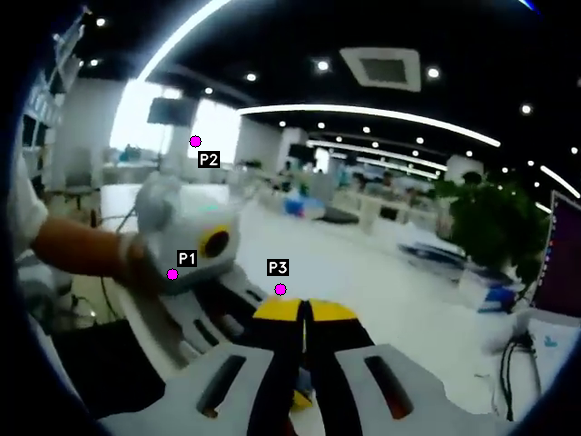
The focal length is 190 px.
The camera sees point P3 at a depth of 0.25 meters.
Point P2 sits 3.99 meters from the camera.
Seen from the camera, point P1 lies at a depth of 0.10 meters.
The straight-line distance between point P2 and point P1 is 4.95 meters.
